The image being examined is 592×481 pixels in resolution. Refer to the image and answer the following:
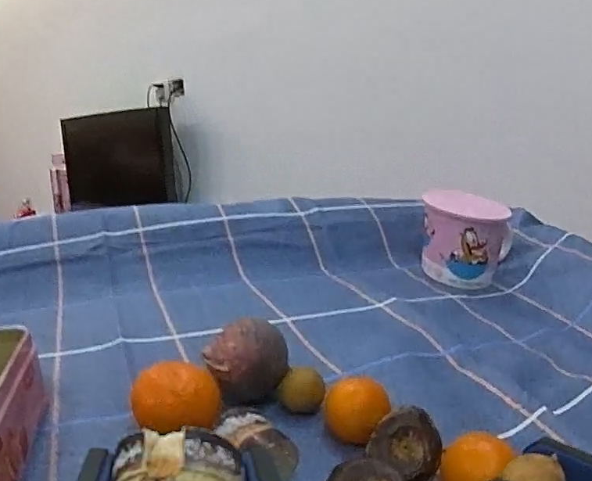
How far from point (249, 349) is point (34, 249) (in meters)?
0.298

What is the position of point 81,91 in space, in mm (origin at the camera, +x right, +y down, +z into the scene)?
(-1024, -804, 2179)

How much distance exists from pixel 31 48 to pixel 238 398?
2952mm

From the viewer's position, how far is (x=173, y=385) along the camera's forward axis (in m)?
0.220

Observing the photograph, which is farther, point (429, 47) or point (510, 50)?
point (429, 47)

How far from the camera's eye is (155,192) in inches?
68.64

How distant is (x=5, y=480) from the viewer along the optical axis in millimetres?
160

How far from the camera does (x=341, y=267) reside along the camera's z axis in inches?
20.15

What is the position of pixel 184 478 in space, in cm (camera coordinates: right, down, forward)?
(-2.2, 4.8, 8.6)

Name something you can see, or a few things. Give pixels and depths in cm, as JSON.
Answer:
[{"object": "pink tin box", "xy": [15, 447], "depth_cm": 17.8}, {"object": "purple round fruit", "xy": [248, 347], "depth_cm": 25.1}, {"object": "small greenish fruit", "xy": [300, 388], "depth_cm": 25.0}, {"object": "pink cartoon mug", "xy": [464, 233], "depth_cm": 46.6}]

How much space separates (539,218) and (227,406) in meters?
1.044

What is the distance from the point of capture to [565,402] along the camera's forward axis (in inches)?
10.88

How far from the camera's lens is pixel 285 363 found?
26.1cm

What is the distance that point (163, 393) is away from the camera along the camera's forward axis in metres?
0.216

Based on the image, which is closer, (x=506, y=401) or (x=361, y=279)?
(x=506, y=401)

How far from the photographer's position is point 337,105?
1.370m

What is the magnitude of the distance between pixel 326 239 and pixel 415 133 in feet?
2.703

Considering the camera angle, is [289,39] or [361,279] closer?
[361,279]
